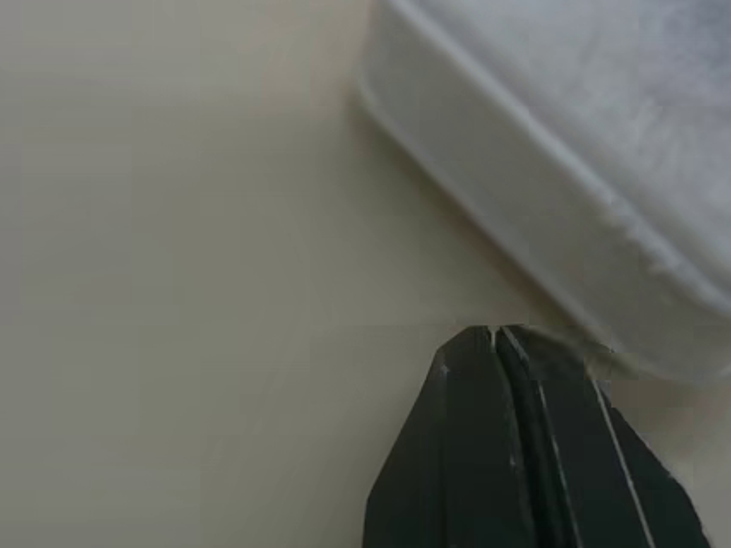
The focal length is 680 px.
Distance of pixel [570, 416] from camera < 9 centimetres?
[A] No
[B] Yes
[B] Yes
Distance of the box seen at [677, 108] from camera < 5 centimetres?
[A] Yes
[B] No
[B] No
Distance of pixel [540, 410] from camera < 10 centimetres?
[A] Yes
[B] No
[A] Yes
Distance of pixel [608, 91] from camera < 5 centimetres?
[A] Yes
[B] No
[B] No
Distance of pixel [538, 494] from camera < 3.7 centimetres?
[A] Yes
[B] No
[B] No
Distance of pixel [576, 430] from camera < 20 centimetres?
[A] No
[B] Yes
[B] Yes
